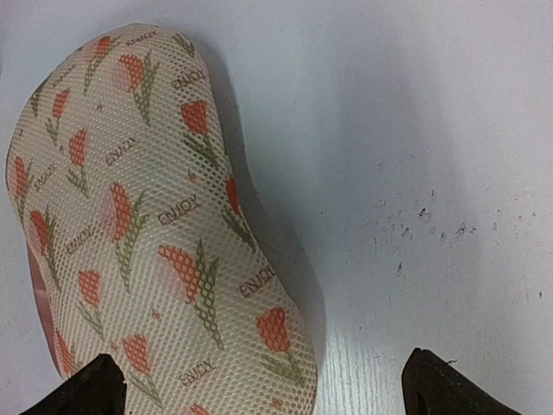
point (x=514, y=280) camera distance - 16.5 cm.
point (x=406, y=115) camera distance - 19.0 cm.
point (x=66, y=378) camera distance - 17.2 cm.
point (x=153, y=145) camera distance - 16.6 cm.
